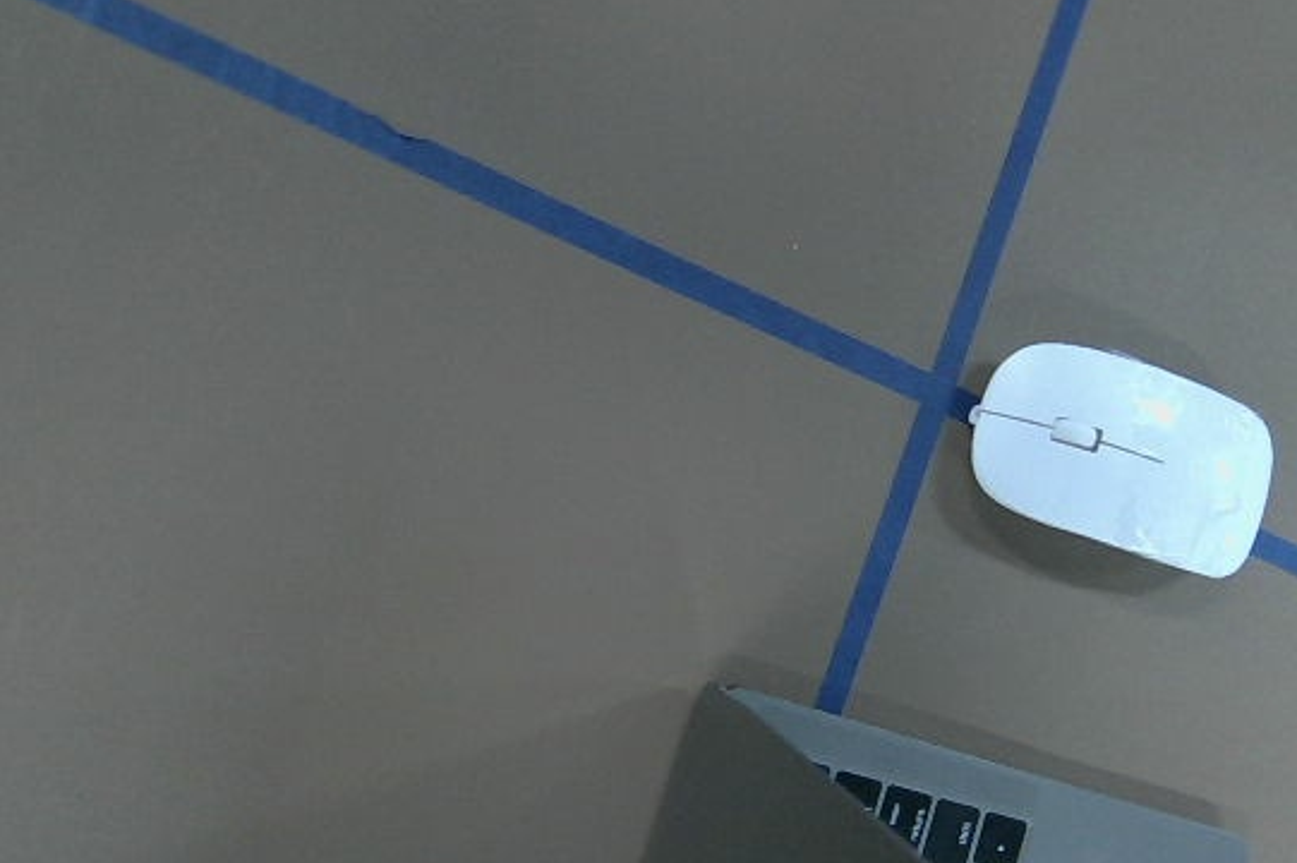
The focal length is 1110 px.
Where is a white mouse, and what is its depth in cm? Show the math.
Position in the image: (1108, 449)
Opposite edges: (1092, 539), (1150, 366)
Apparent size = √((1150 − 1092)² + (539 − 366)²) = 182 px
Real size ≈ 5.8 cm
Depth = focal length × real size ÷ apparent size = 1110 × 5.8 ÷ 182 = 35.4 cm
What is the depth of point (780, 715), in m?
0.33
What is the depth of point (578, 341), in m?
0.32
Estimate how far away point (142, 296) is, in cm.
28.6
